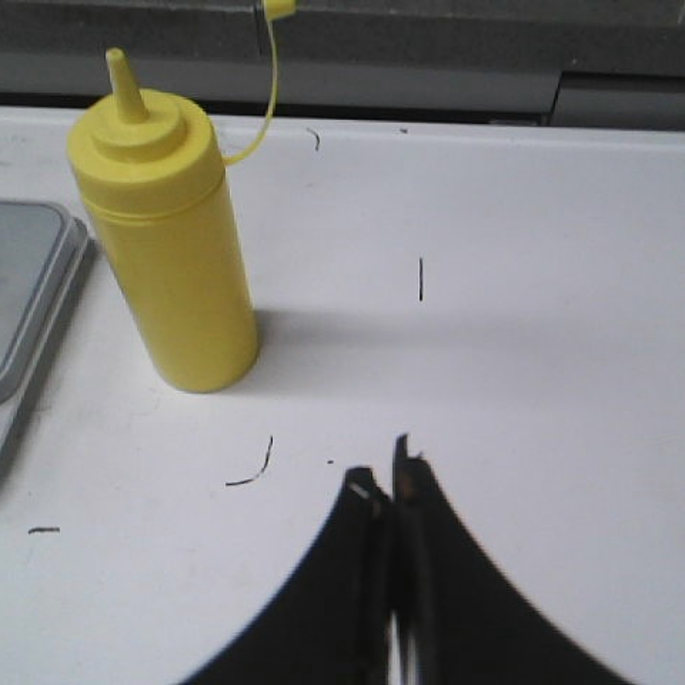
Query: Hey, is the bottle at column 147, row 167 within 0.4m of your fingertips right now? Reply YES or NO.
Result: YES.
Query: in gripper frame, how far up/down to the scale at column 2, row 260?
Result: Down by 0.039m.
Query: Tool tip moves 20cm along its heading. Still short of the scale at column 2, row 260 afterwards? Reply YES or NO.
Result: YES.
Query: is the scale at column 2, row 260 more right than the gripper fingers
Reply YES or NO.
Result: NO.
